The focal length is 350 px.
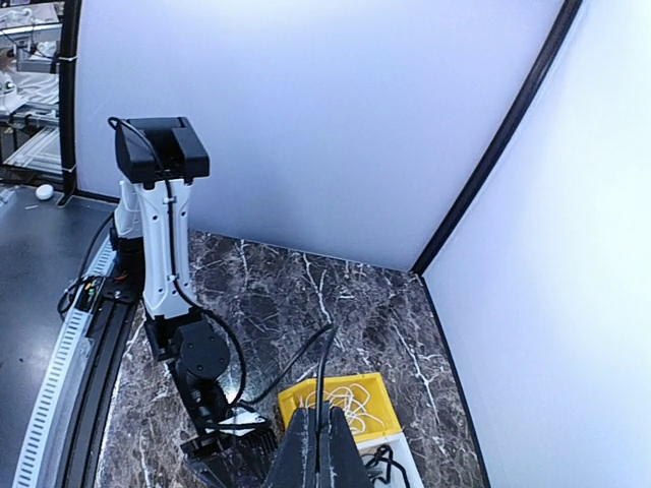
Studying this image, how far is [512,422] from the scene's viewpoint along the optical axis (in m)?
0.569

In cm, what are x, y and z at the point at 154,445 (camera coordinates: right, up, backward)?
(-24.8, -30.8, -43.4)

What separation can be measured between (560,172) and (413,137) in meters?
0.345

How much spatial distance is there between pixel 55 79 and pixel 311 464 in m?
1.750

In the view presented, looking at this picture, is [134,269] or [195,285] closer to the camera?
[134,269]

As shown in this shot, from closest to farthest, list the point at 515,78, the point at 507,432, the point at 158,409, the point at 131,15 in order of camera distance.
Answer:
the point at 158,409 → the point at 131,15 → the point at 507,432 → the point at 515,78

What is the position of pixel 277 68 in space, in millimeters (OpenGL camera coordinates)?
(-78, 355, -639)

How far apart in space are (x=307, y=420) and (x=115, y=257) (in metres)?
0.718

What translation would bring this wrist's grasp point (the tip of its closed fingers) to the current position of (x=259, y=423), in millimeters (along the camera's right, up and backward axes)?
(-60, -138, -240)

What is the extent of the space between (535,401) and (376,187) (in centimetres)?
60.8

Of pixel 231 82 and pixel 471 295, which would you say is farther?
pixel 471 295

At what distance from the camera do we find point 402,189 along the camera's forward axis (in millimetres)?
859

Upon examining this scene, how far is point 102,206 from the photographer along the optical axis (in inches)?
29.89

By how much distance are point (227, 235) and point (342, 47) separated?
54.9 centimetres

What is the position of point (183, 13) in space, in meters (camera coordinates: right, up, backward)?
(-0.257, 0.448, -0.540)

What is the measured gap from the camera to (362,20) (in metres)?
0.584

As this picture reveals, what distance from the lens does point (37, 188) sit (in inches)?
28.07

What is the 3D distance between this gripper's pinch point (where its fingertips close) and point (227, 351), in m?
0.304

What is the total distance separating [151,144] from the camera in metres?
0.346

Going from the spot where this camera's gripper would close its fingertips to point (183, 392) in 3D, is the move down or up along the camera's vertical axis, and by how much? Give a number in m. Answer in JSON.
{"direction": "down", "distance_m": 0.137}

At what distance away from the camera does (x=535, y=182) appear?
0.653m

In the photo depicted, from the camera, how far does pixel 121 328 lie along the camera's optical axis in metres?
0.559

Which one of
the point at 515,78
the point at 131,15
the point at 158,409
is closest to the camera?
the point at 158,409

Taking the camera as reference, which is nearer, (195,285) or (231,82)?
(231,82)

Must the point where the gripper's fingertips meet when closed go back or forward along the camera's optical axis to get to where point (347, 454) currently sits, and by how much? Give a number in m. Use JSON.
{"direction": "back", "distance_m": 0.026}

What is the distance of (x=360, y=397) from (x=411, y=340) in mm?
261

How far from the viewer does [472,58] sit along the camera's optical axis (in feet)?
2.097
